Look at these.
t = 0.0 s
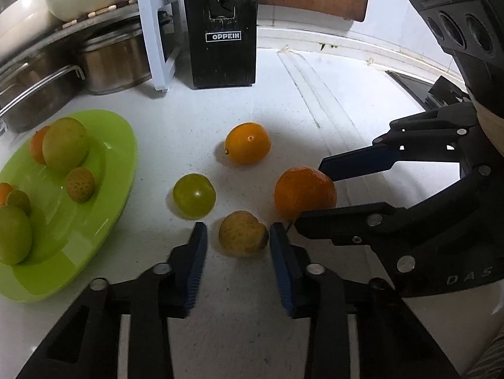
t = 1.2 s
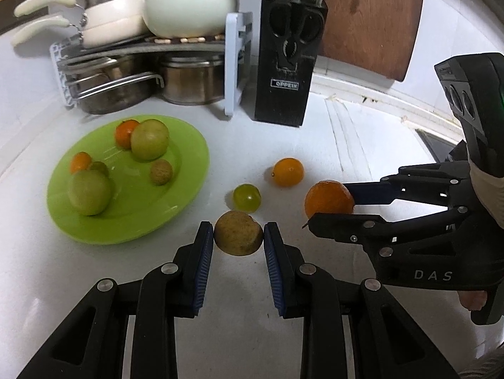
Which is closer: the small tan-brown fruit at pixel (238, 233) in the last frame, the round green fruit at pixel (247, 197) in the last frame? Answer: The small tan-brown fruit
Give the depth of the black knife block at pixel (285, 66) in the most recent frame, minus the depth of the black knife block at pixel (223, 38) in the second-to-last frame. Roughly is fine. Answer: 3 in
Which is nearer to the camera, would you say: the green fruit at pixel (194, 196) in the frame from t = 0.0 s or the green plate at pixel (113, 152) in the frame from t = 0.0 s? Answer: The green fruit
